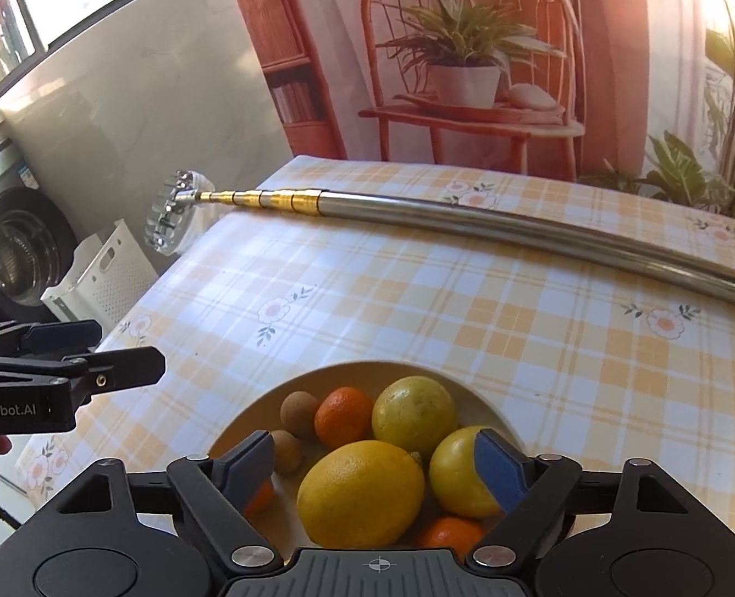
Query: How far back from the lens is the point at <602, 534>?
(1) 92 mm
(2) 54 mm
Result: (2)
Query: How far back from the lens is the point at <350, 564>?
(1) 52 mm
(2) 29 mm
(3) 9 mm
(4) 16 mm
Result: (1)
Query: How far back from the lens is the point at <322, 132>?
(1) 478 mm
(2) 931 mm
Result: (2)
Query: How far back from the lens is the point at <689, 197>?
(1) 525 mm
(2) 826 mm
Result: (1)
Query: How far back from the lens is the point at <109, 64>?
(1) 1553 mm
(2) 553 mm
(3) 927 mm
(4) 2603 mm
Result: (3)
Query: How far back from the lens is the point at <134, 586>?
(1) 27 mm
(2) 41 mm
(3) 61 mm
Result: (2)
